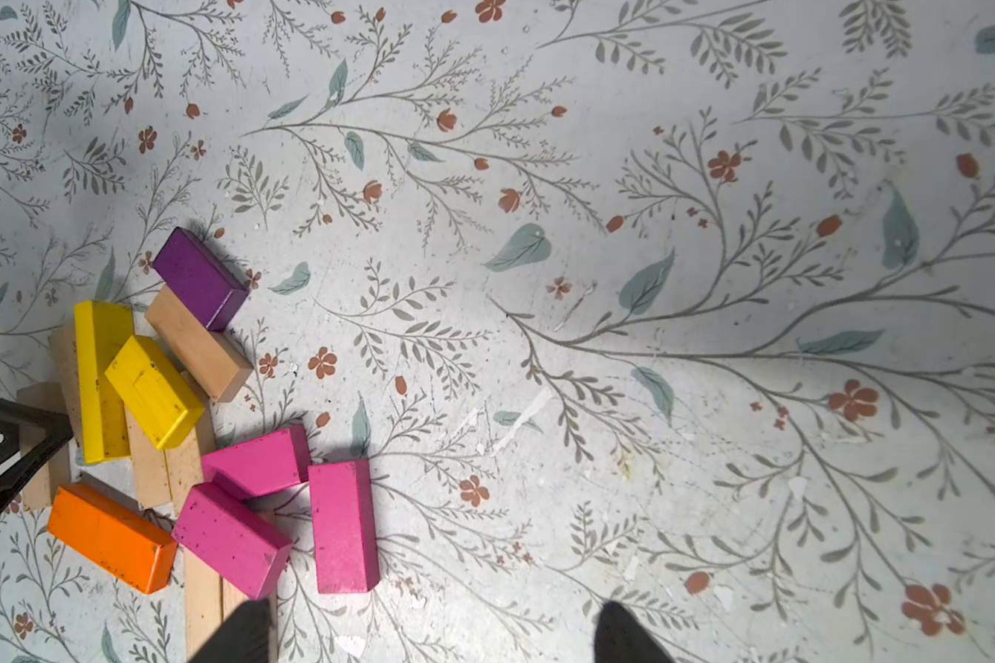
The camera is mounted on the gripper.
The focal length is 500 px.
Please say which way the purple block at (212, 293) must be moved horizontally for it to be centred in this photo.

right

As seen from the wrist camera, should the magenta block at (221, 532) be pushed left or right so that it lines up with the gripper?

right

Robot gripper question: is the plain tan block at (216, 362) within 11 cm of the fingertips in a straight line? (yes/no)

No

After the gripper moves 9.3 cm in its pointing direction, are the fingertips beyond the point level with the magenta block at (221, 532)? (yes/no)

No

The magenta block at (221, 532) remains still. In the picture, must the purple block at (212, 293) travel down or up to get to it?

down

